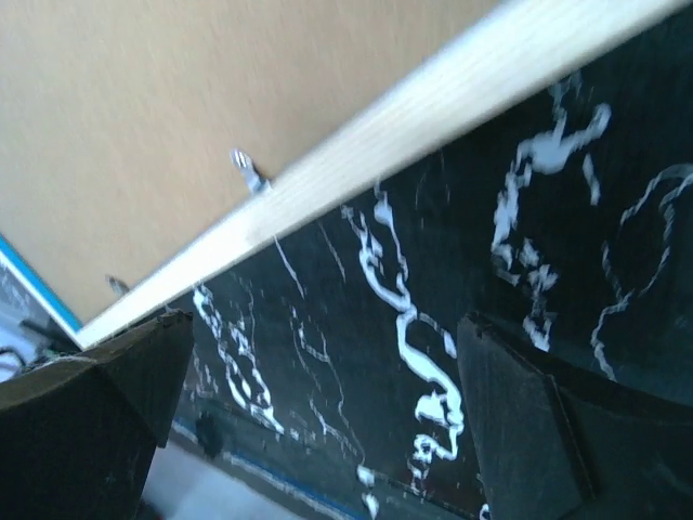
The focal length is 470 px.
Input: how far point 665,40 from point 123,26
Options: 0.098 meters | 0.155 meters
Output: 0.155 meters
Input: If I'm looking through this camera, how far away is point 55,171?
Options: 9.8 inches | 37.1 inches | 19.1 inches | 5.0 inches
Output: 9.8 inches
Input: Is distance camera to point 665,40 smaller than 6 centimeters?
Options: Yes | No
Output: No
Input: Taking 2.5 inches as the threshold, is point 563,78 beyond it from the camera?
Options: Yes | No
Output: Yes
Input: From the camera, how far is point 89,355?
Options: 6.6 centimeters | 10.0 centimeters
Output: 10.0 centimeters
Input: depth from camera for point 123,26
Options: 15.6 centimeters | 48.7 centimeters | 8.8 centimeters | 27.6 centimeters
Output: 15.6 centimeters
